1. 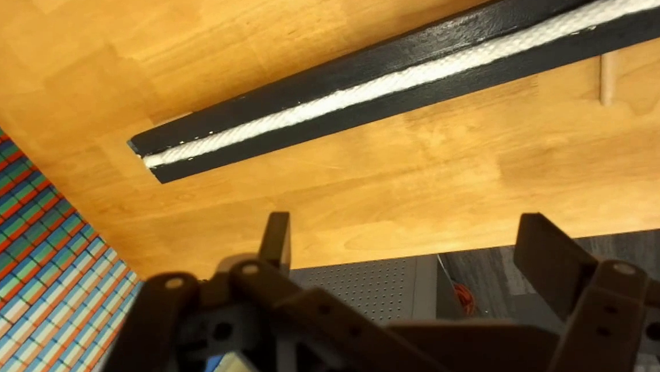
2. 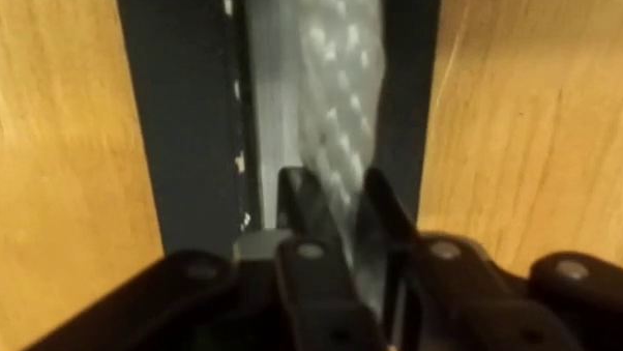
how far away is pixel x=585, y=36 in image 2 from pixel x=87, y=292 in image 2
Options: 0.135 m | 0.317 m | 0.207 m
0.207 m
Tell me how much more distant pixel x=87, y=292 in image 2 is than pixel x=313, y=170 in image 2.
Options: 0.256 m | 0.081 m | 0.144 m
0.144 m
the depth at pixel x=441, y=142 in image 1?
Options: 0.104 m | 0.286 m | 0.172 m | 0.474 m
0.474 m
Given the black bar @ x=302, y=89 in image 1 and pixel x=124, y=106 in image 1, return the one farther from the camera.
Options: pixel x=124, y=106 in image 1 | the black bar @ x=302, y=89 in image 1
pixel x=124, y=106 in image 1
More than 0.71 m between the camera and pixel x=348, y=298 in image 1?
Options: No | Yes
Yes
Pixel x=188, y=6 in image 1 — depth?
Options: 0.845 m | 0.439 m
0.439 m
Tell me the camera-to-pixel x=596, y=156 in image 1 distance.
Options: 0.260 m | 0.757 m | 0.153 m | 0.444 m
0.444 m
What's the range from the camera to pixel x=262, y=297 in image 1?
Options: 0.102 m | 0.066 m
0.102 m
